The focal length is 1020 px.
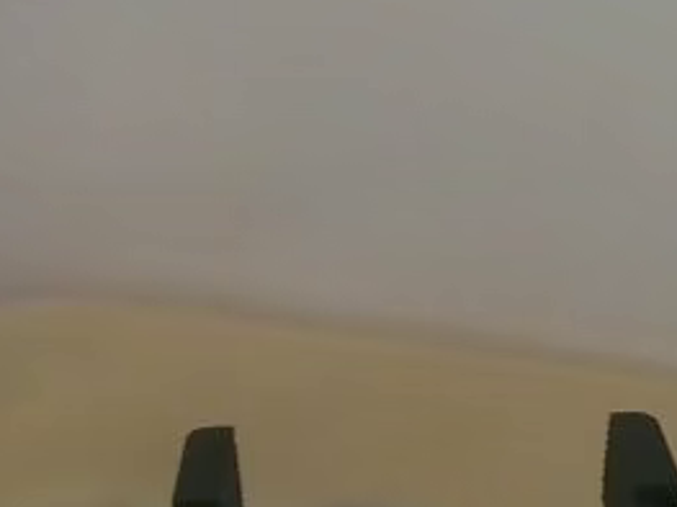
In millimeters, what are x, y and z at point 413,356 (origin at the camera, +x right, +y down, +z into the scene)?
(20, 28, 274)

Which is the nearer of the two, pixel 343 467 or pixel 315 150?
pixel 315 150

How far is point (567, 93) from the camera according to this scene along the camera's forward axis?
0.239 m

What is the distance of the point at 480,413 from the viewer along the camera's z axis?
0.924 ft

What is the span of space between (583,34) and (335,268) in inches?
3.52

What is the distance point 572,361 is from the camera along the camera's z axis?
0.284 m

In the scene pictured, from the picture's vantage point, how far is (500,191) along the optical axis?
0.844 feet

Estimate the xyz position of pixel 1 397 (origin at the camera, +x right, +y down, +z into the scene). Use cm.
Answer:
(-9.4, 4.1, 28.8)

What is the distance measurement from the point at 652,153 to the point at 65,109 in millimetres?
144

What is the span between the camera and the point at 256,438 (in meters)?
0.299

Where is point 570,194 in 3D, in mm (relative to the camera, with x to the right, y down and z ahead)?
(59, -15, 257)

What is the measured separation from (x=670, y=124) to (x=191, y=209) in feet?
0.400

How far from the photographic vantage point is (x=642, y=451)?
0.163 meters

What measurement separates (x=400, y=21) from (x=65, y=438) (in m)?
0.161

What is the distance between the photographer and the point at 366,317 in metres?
0.282

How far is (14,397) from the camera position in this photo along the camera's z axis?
289 mm

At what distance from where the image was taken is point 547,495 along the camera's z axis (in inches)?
11.77

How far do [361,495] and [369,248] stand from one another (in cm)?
8.5

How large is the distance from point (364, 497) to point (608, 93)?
0.475 feet

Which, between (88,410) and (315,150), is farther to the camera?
(88,410)
